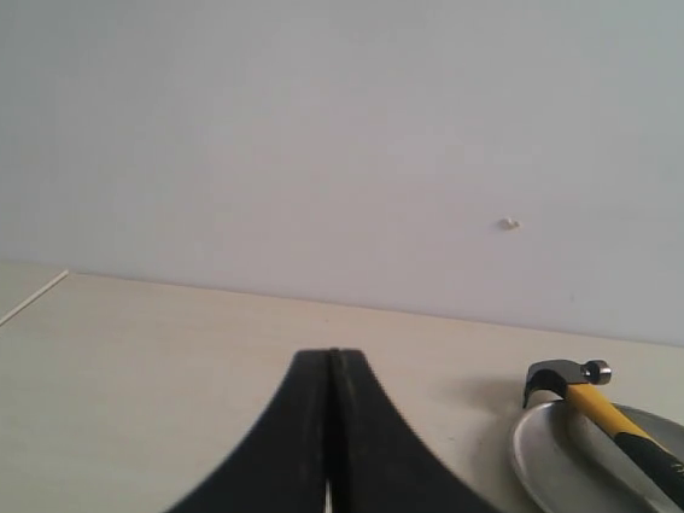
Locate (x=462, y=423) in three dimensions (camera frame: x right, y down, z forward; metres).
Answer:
(0.104, 0.144, 0.527)

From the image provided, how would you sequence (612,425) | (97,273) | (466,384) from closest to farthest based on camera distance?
(612,425), (466,384), (97,273)

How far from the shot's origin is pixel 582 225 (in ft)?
2.192

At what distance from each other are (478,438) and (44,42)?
0.578 m

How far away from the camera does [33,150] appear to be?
66.5 cm

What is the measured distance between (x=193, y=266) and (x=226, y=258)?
4.2 centimetres

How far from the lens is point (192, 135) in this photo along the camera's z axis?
0.648 meters

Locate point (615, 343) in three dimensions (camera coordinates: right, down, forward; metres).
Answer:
(0.318, 0.100, 0.710)

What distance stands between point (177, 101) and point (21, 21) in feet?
0.578

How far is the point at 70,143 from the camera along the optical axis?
0.659 metres

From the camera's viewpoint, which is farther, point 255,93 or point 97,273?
point 97,273

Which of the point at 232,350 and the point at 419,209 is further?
the point at 419,209

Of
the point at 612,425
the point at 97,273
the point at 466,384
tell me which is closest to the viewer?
the point at 612,425

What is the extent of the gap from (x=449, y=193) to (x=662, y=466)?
333 mm

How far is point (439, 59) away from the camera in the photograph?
600 mm

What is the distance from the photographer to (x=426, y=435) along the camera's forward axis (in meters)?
0.505

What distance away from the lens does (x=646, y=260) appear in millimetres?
682

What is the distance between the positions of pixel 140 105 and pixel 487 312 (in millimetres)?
464

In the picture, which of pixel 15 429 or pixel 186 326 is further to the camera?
pixel 186 326

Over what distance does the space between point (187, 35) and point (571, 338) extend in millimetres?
544

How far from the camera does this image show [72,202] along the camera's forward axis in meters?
0.691

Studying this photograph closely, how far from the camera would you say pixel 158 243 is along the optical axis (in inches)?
27.84

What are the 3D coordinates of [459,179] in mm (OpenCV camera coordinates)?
(129, -85, 654)
